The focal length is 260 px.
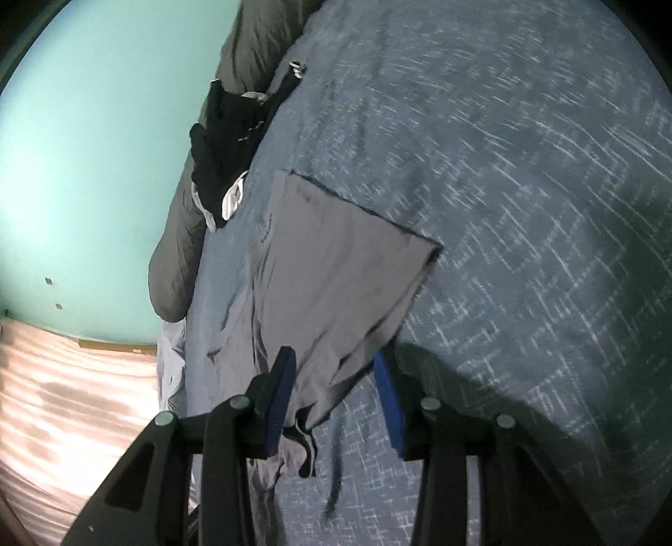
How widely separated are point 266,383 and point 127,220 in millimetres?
1434

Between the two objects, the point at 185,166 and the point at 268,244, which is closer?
the point at 268,244

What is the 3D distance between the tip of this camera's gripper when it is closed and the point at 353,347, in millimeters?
22

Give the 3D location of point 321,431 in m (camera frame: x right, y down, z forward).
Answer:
(-0.010, 0.104, 0.168)

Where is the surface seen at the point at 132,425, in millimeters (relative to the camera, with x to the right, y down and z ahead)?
(-1465, 988, 1239)

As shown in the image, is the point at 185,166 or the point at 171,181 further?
the point at 171,181

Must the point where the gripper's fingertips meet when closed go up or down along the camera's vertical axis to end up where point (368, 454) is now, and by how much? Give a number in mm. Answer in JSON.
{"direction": "down", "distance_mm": 60}

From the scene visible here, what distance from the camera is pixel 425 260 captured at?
0.389 feet

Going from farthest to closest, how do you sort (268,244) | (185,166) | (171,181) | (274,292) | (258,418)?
(171,181), (185,166), (268,244), (274,292), (258,418)

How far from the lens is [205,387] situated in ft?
1.855

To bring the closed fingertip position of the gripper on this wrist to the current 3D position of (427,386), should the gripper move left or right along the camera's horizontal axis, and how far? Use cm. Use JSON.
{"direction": "right", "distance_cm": 4.2}

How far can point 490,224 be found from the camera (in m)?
0.091

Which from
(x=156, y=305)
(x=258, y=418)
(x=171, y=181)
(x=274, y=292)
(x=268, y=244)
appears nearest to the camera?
(x=258, y=418)

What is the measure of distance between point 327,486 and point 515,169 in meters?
0.222

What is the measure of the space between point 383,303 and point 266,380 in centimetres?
7.2

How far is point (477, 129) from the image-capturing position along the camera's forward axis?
94mm

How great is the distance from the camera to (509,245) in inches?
3.26

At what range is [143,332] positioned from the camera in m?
1.588

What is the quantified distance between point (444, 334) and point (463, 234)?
1.77 inches

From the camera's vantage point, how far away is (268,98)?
1.533 feet

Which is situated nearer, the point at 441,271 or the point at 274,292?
the point at 441,271

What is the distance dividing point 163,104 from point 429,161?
1.172 meters

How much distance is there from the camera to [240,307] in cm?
34.6

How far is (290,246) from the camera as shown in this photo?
23.4 centimetres

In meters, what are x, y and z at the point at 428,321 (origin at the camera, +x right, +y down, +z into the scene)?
(0.043, 0.015, 0.114)

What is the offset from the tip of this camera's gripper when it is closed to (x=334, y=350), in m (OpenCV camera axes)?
(-0.002, 0.003, 0.034)

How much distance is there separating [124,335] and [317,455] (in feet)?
7.148
